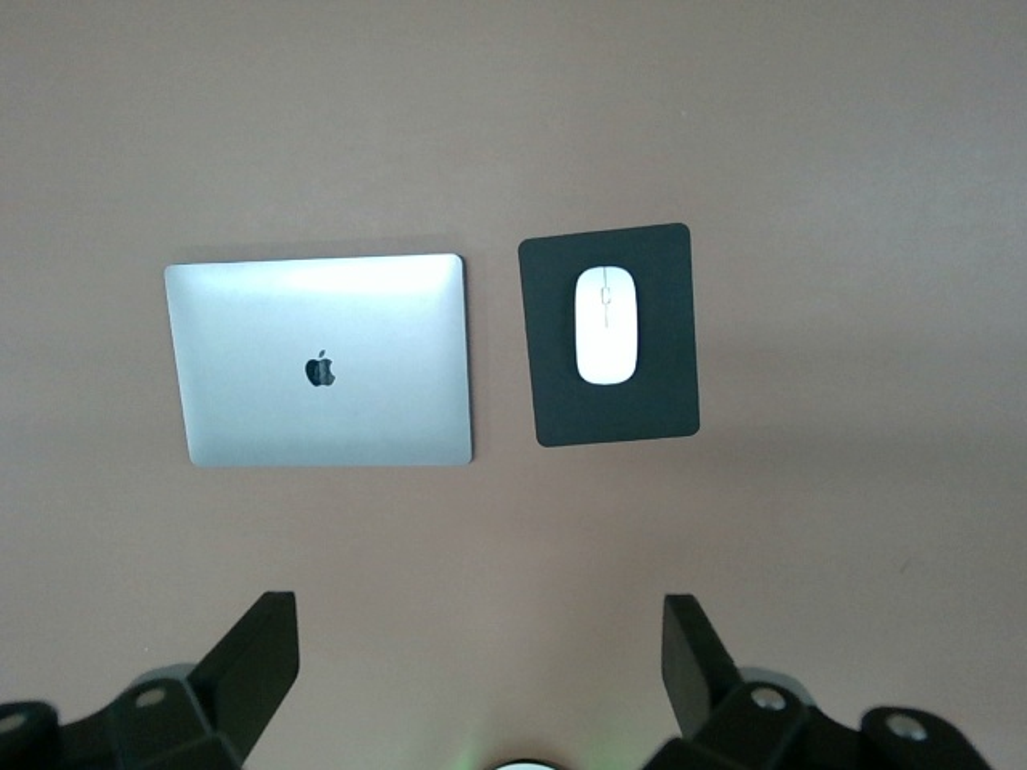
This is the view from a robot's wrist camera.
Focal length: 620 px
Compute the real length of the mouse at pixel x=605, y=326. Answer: 0.111 m
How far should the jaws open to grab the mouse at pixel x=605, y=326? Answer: 0.059 m
